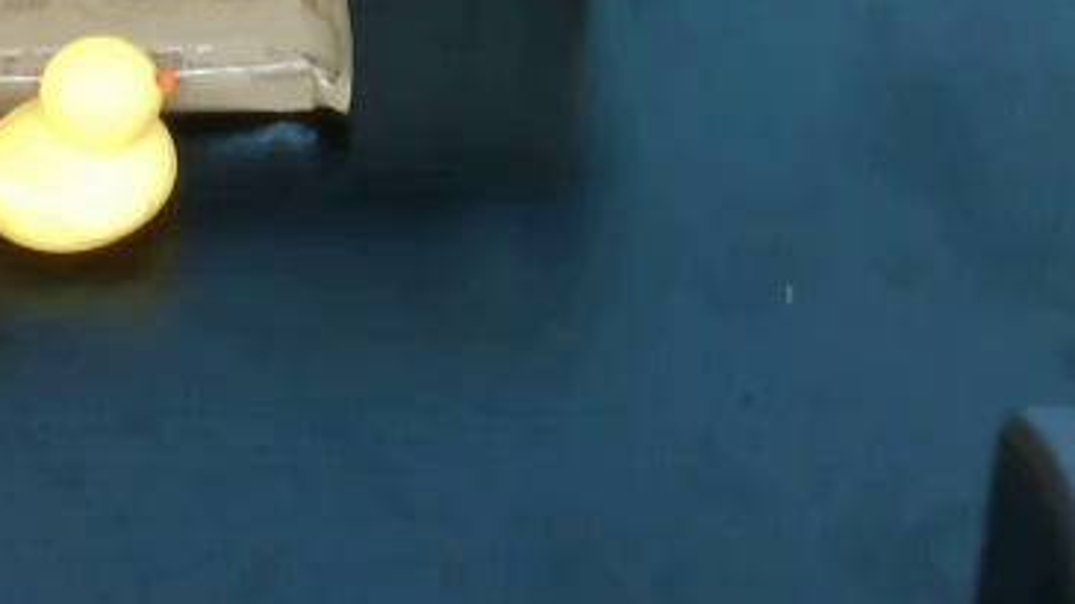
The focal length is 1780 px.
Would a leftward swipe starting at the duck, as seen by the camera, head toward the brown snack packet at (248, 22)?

no

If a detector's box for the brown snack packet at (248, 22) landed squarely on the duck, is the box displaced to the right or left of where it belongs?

left

